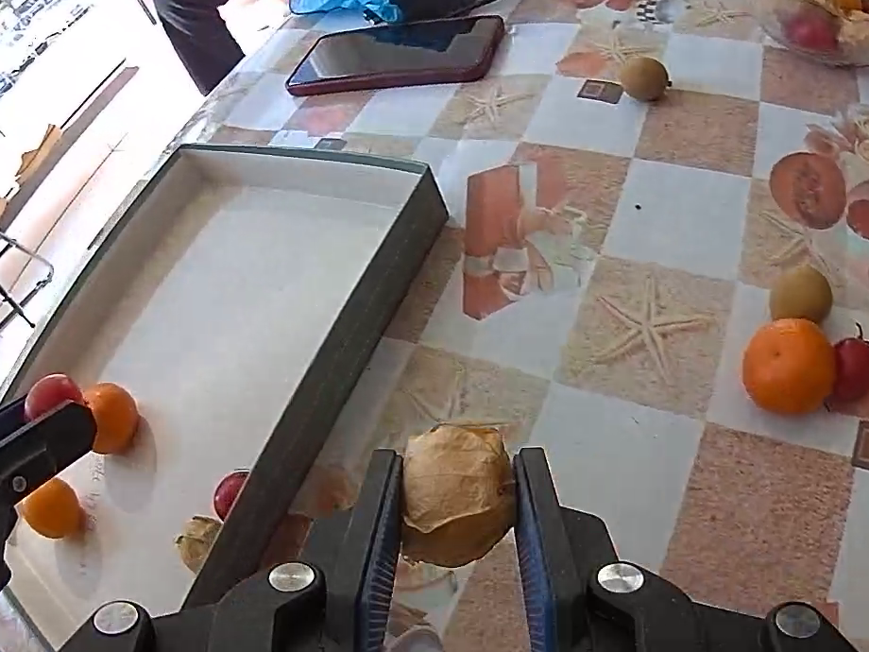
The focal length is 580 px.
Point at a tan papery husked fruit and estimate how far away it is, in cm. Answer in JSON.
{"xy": [459, 491], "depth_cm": 9.9}
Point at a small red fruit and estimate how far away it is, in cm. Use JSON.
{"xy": [853, 364], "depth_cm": 17.9}
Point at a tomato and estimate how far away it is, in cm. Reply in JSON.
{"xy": [50, 392], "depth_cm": 16.0}
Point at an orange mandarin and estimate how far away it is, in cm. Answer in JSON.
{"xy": [787, 367], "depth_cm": 17.8}
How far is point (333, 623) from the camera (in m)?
0.07
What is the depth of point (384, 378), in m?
0.25
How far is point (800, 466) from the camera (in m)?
0.18
